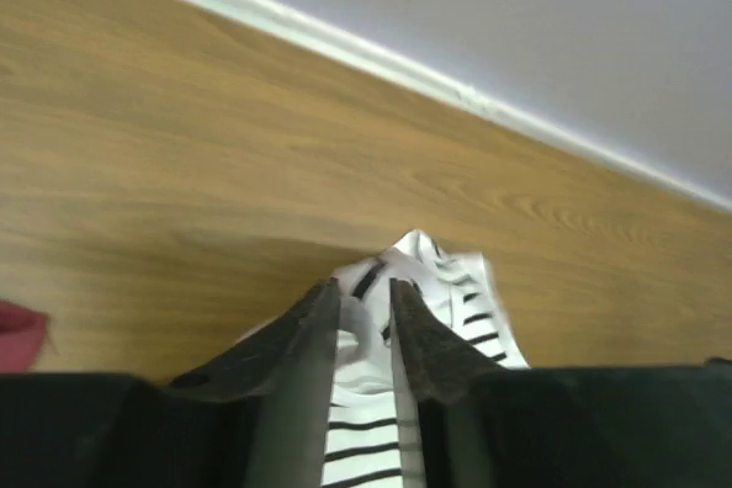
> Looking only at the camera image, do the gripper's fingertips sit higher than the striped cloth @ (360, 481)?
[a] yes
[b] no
a
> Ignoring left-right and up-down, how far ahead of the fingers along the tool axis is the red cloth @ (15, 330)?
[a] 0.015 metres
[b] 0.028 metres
b
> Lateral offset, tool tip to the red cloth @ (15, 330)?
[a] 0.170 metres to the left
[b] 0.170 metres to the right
a
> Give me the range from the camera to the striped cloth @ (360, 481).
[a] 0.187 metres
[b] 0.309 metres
b
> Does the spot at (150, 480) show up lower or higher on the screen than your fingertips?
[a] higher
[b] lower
b
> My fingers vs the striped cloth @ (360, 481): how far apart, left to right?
0.008 metres to the left.
